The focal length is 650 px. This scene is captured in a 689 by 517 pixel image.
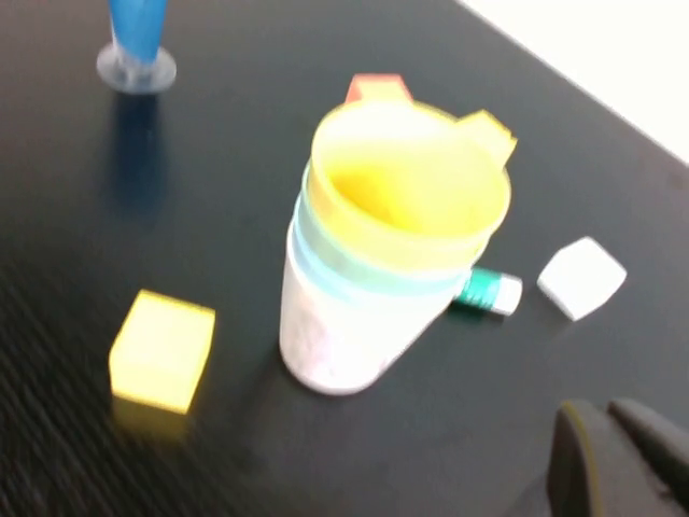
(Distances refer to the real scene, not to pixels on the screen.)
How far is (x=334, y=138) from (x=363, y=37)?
0.28 meters

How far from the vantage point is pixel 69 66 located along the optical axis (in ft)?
1.35

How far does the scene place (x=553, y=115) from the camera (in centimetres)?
51.3

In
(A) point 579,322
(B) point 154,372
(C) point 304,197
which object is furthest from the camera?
(A) point 579,322

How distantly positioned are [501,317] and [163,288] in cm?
19.0

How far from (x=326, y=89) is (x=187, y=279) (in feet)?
0.64

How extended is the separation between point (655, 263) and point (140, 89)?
1.165 ft

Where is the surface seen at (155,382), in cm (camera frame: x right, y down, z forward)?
(-7.8, 5.0, 28.1)

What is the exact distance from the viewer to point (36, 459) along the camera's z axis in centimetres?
27.0

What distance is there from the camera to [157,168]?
381 mm

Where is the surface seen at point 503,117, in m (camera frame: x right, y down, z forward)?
(0.127, -0.113, 0.496)

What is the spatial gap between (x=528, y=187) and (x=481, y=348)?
146 mm

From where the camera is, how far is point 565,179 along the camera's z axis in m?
0.47

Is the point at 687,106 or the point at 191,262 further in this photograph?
the point at 687,106

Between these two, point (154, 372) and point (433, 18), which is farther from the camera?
point (433, 18)

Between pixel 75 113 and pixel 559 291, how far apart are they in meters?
0.31

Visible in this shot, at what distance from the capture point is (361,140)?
278mm

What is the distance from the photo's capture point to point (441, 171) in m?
0.29

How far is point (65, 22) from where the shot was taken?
1.432ft

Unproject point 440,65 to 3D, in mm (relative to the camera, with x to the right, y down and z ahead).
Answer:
(83, -160, 519)

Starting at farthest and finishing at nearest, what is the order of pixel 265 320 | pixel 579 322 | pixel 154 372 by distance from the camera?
1. pixel 579 322
2. pixel 265 320
3. pixel 154 372

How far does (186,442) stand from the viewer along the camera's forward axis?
0.29 m

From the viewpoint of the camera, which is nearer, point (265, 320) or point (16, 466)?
point (16, 466)
